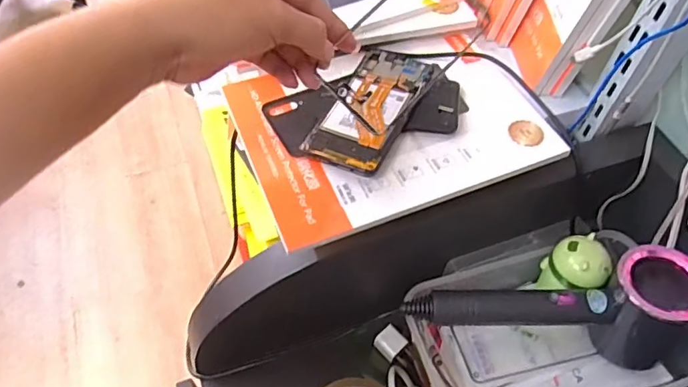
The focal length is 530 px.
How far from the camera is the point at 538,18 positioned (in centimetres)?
53.2

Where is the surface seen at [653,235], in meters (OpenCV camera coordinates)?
(0.306, 0.041, 0.522)

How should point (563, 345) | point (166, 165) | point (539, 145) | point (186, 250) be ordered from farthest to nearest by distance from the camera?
point (166, 165) → point (186, 250) → point (563, 345) → point (539, 145)

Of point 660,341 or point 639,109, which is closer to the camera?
point 660,341

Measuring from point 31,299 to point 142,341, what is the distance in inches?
12.55

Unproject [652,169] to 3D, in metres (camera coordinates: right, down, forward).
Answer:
(0.313, -0.025, 0.532)

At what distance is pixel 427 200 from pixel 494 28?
0.802 feet

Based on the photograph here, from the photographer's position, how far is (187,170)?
1711mm

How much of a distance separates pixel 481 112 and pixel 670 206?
202 mm

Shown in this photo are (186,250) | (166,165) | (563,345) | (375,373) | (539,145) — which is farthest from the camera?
(166,165)

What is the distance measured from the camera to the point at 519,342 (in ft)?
1.727

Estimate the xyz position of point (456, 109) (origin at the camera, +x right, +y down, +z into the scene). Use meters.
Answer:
(0.105, -0.078, 0.489)

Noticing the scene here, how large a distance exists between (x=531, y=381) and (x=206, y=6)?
432 mm

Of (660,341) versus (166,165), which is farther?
(166,165)

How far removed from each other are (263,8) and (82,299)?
136.4 cm

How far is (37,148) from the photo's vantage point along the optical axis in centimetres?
31.2

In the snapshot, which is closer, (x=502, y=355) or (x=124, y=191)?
(x=502, y=355)

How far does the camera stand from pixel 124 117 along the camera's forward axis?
1.797 meters

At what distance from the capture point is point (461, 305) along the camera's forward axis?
1.572ft

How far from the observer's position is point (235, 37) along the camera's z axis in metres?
0.324

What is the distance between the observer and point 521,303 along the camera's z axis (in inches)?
18.91

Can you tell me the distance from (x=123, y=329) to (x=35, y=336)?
0.209 metres

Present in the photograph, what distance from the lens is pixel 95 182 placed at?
1.647 meters
